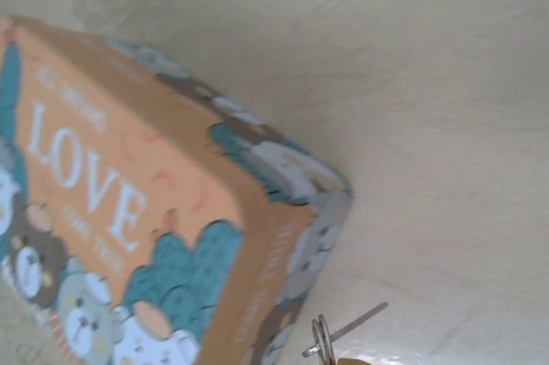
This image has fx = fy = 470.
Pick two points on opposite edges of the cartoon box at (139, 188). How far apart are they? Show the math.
Physical size ≈ 14.2 cm
Endpoints: (45, 327), (209, 86)
Apparent size = √((209 − 45)² + (327 − 86)²) = 292 px
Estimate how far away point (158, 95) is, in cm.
19.3
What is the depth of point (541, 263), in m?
0.17
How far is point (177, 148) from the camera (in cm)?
15.7
